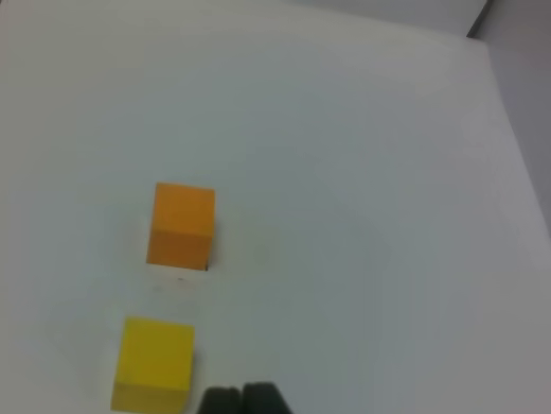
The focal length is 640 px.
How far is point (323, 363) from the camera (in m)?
0.423
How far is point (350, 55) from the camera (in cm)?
65.3
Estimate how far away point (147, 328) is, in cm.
36.8
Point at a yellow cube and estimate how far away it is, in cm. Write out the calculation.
Position in the image: (152, 384)
Edge pixels: (148, 413), (160, 322)
Apparent span = √((160 - 148)² + (413 - 322)²) = 92 px
Actual span ≈ 5.3 cm
Depth = focal length × actual span / apparent span = 640 × 5.3 / 92 = 36.9 cm
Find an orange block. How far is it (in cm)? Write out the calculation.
Position in the image: (182, 227)
Edge pixels: (177, 267), (188, 186)
Apparent span = √((188 - 177)² + (267 - 186)²) = 82 px
Actual span ≈ 5.6 cm
Depth = focal length × actual span / apparent span = 640 × 5.6 / 82 = 43.7 cm
